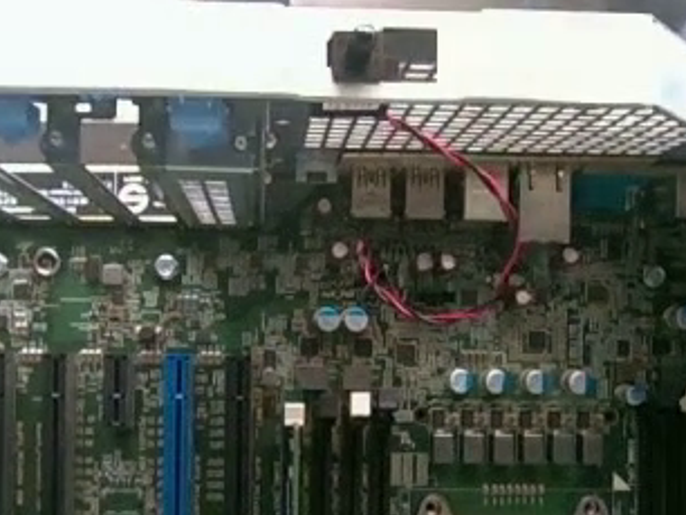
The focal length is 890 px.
range to the spot at (140, 377) ... 11.9 inches.
the spot at (404, 502) depth ... 12.0 inches.
the spot at (128, 48) z distance from camera ... 6.3 inches.
lens-to-spot at (285, 392) distance ... 12.1 inches.
